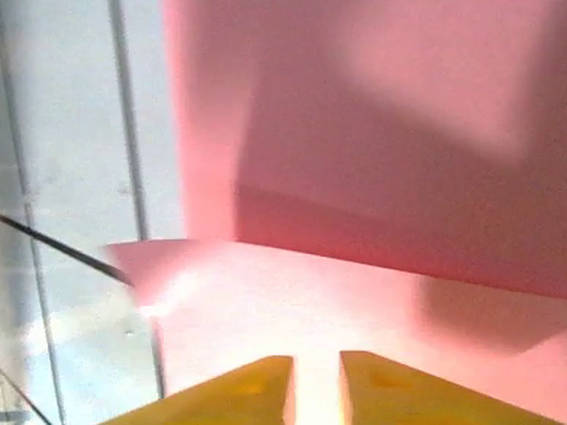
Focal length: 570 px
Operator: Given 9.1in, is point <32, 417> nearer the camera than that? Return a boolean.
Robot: False
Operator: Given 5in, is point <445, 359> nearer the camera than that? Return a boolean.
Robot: True
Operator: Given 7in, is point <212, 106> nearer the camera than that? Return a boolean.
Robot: True
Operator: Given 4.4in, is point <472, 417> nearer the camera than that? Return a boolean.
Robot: True
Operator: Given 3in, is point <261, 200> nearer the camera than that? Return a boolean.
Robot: False
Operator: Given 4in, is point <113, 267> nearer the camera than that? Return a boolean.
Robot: False
